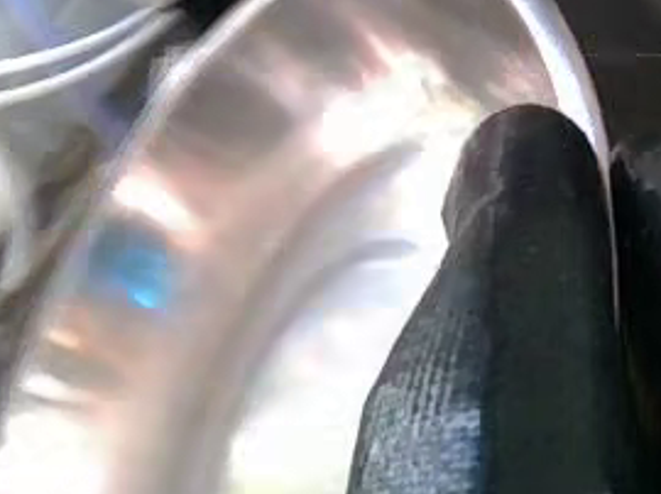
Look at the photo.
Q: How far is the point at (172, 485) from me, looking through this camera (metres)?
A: Approximately 0.22 m.
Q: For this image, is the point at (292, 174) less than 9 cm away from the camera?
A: No.
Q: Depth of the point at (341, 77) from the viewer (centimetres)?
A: Approximately 21 cm.
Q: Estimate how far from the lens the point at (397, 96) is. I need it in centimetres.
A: Approximately 19 cm.
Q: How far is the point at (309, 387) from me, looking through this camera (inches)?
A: Approximately 8 in.
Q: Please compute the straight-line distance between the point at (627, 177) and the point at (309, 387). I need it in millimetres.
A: Approximately 124 mm.
